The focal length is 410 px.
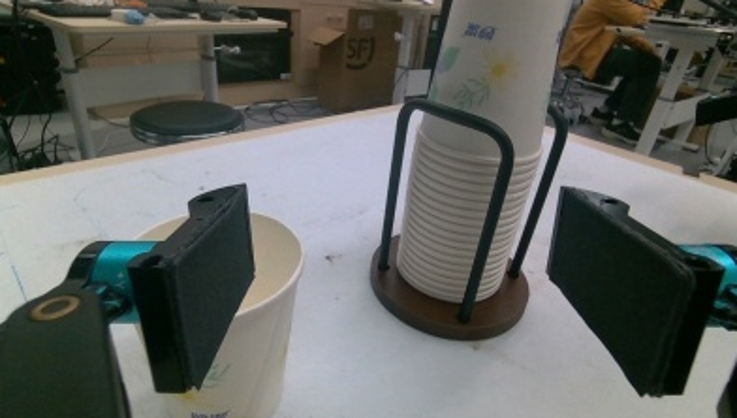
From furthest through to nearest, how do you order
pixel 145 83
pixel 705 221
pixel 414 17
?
pixel 414 17 > pixel 145 83 > pixel 705 221

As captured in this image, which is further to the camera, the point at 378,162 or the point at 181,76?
the point at 181,76

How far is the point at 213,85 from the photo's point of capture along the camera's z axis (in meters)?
1.882

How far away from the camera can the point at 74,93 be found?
146.8cm

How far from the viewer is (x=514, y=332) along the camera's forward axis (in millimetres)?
254

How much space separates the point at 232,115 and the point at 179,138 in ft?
0.617

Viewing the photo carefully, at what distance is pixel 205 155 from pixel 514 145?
1.118 feet

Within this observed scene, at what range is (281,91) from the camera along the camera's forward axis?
282.0cm

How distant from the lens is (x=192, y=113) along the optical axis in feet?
3.922

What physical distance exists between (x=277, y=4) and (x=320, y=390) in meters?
2.788

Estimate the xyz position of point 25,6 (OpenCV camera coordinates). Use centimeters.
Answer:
(-109.2, -64.3, 127.3)

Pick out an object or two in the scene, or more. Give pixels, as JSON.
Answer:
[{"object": "cup", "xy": [239, 328]}]

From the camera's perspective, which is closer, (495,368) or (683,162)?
(495,368)

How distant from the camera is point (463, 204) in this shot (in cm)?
22.3

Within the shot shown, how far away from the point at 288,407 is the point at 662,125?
2808 millimetres

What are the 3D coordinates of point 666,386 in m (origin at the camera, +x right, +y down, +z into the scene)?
(0.052, 0.031, 0.071)

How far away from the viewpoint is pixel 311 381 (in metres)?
0.209

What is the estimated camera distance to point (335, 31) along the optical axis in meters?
2.567
